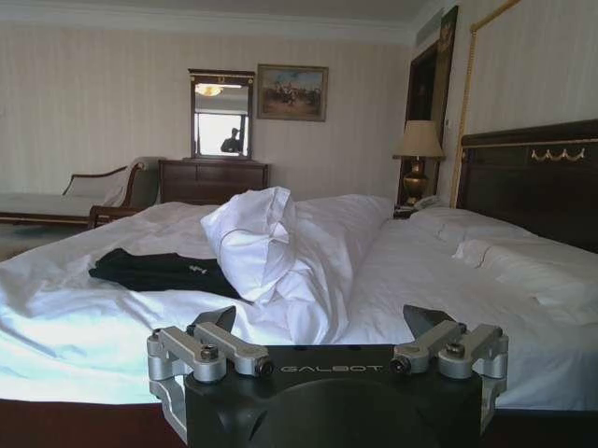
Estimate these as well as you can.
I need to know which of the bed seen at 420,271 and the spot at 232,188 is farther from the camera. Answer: spot at 232,188
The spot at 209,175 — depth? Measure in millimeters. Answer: 3893
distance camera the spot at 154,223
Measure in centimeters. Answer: 179.4
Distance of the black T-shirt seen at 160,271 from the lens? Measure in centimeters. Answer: 107.0
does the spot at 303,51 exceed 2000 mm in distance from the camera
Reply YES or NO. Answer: YES.
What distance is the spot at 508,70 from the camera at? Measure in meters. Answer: 2.215
